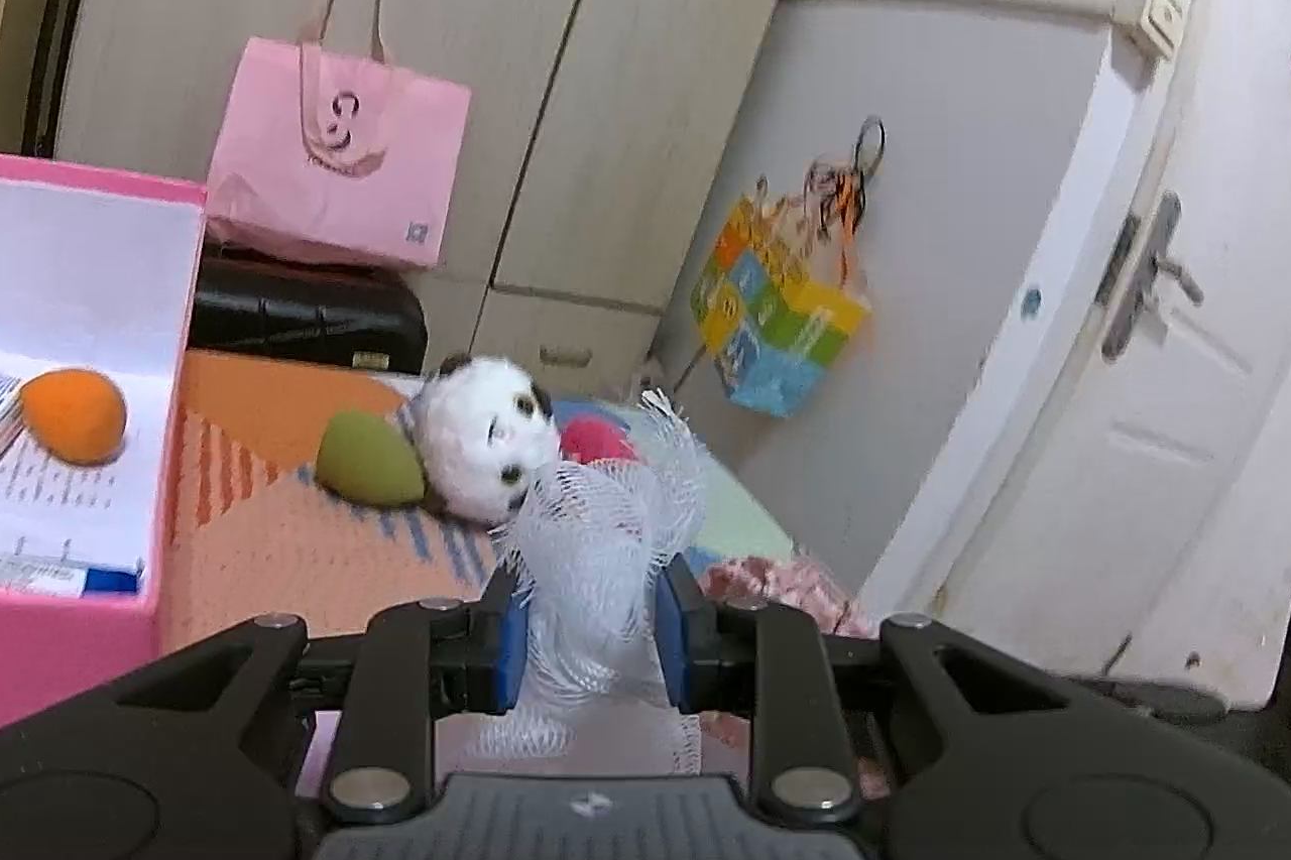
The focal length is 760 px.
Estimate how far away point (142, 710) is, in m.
0.064
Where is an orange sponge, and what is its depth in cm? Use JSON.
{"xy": [73, 415], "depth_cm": 26.9}
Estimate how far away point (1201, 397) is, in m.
0.920
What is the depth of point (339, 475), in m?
0.331
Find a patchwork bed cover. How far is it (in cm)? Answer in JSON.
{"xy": [274, 519], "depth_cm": 30.8}
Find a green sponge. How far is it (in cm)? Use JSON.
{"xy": [367, 461], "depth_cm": 33.2}
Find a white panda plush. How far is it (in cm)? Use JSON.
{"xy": [486, 434], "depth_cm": 32.9}
